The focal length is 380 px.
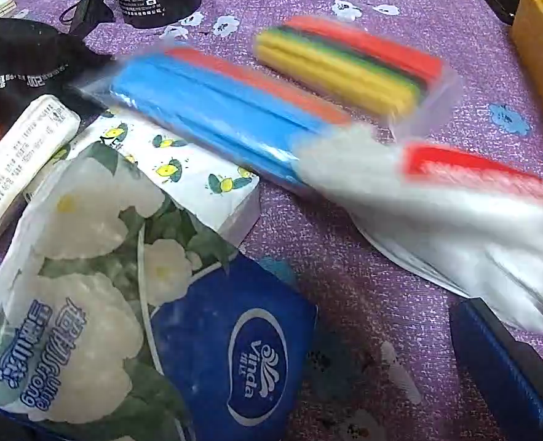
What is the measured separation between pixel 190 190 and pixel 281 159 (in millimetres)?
30

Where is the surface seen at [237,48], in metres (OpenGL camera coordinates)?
(-0.019, 0.092, -0.187)

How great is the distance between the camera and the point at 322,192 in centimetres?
11.3

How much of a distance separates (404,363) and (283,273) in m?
0.05

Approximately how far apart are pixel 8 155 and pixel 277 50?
0.402 feet

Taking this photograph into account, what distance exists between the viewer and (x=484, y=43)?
193 mm

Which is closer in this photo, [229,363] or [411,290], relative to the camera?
[229,363]

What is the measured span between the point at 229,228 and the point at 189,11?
0.17m

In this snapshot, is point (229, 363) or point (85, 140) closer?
point (229, 363)

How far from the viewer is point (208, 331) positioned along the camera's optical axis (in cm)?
7.0

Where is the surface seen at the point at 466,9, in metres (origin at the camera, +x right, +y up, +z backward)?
(0.141, 0.153, -0.218)

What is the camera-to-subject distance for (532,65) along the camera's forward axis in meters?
0.17

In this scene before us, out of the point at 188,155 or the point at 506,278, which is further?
the point at 188,155

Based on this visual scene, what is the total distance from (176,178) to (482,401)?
11.7 cm

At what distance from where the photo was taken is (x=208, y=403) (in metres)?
0.07

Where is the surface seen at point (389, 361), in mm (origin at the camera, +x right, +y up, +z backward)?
(34, -42, -103)

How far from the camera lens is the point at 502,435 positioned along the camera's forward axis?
0.09 meters

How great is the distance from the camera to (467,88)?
16.8 centimetres

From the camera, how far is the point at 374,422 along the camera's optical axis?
0.309ft

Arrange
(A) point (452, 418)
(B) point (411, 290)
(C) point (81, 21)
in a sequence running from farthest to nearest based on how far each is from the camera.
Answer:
(C) point (81, 21), (B) point (411, 290), (A) point (452, 418)

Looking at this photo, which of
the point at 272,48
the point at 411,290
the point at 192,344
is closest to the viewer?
the point at 192,344

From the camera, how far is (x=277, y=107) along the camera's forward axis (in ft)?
0.43

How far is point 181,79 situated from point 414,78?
0.330 feet
